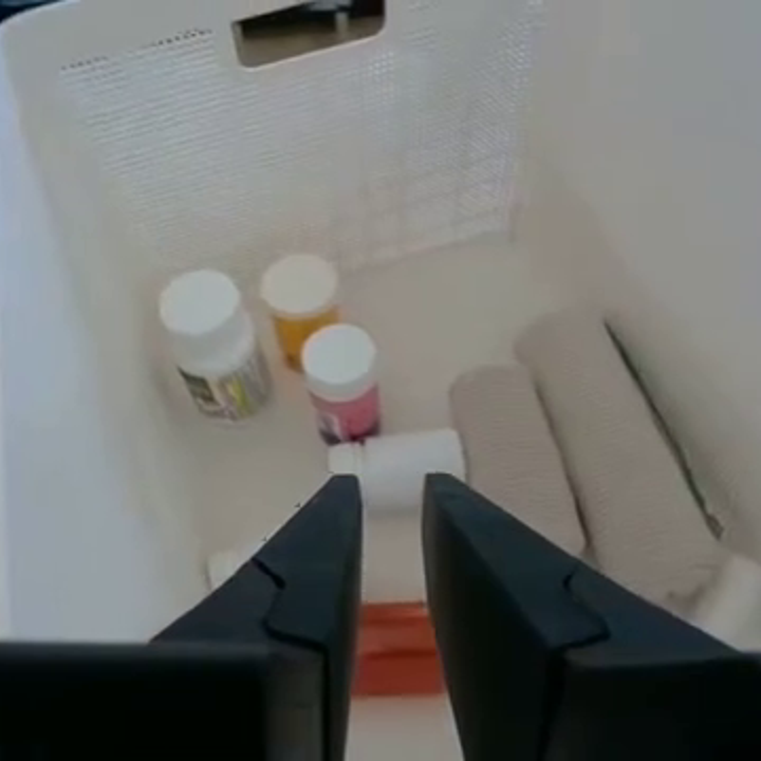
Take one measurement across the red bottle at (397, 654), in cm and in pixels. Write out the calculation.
Physical size: about 4.3 cm
Edge pixels: (397, 603), (397, 696)
Size in the image = 696 - 603 = 93 px
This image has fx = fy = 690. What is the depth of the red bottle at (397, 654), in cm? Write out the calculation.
Distance = focal length * physical size / size in the image = 690 * 4.3 / 93 = 31.9 cm
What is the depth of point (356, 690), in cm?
32.5
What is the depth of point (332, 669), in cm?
6.7
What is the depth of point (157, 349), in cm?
45.5
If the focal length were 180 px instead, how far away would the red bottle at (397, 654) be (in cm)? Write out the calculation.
Distance = focal length * physical size / size in the image = 180 * 4.3 / 93 = 8.3 cm
